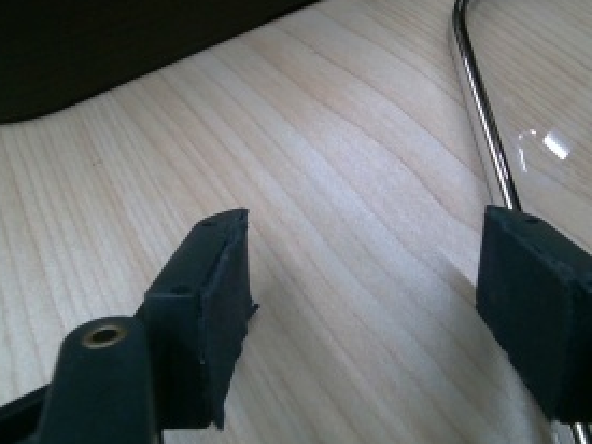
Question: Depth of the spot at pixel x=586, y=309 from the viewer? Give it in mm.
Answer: approximately 60 mm

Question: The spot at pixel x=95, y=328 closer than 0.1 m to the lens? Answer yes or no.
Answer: yes

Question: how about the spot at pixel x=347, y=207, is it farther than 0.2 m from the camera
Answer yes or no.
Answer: no

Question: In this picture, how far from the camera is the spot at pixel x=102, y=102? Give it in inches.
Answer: approximately 5.7 in

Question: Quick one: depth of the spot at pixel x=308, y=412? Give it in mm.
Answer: approximately 97 mm

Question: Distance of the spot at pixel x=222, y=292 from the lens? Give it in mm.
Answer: approximately 73 mm

